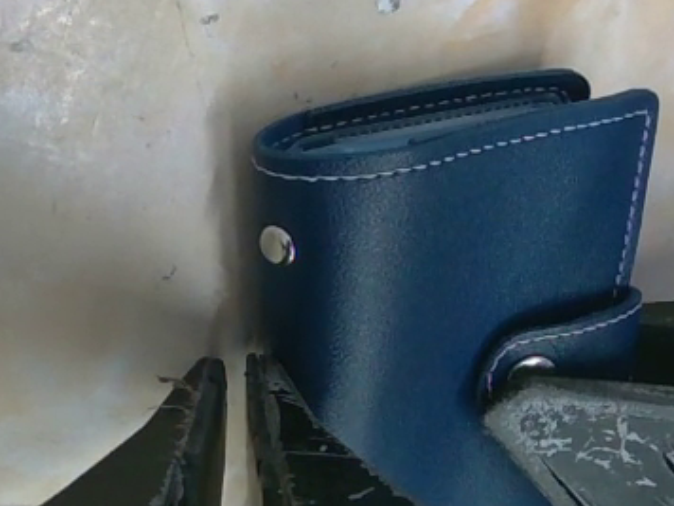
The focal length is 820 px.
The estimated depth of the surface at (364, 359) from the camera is 14.2 centimetres.
